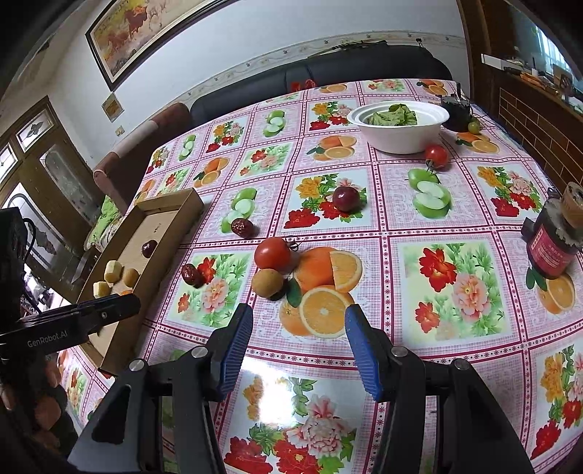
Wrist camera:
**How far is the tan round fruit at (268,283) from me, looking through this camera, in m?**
0.191 m

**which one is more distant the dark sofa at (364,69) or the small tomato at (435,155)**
The dark sofa

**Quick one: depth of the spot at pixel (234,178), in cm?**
36.4 cm

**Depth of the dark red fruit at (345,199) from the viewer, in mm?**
228 mm

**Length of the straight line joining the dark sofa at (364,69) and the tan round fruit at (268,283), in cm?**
142.9 cm

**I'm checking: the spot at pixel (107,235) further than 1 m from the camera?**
Yep

